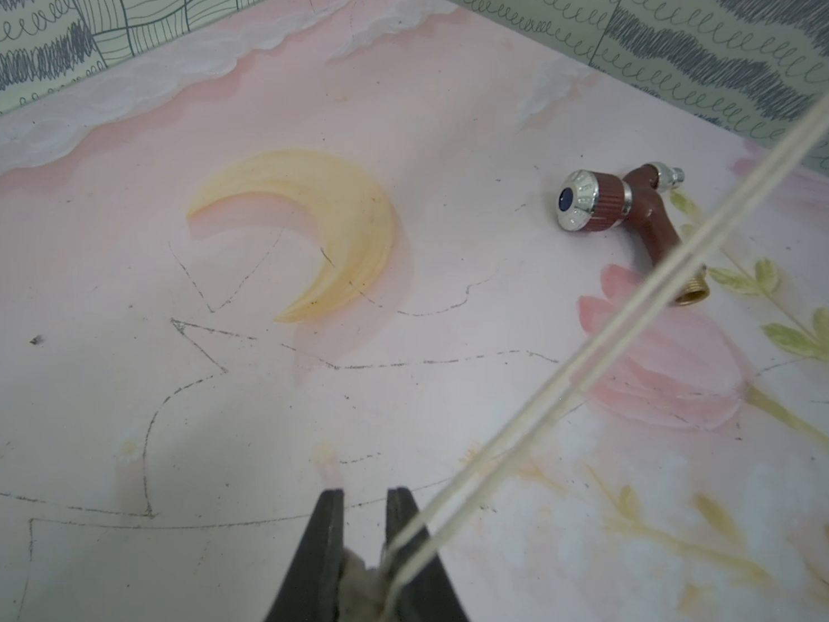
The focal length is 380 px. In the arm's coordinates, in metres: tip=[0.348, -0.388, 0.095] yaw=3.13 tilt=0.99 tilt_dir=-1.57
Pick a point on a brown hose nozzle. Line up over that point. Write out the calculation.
Brown hose nozzle: at (630, 205)
Spot straight below the gripper: (369, 519)
Error right in the image: about 0.181 m
Error up in the image: about 0.174 m
Image right, in the arm's axes = (cos(yaw), sin(yaw)) = (cos(3.13), sin(3.13)) = (-1.000, 0.012)
Image up, in the arm's axes = (-sin(yaw), cos(yaw)) = (-0.012, -1.000)
Move = error right * image right + error up * image up = 0.181 * (-1.000, 0.012) + 0.174 * (-0.012, -1.000) = (-0.183, -0.172) m
Target = tip + move = (0.348, -0.388) + (-0.183, -0.172) = (0.165, -0.560) m
Distance to move = sqrt((-0.183)^2 + (-0.172)^2) = 0.251 m
Already lined up (within 0.02 m)? 0.251 >= 0.02, so no
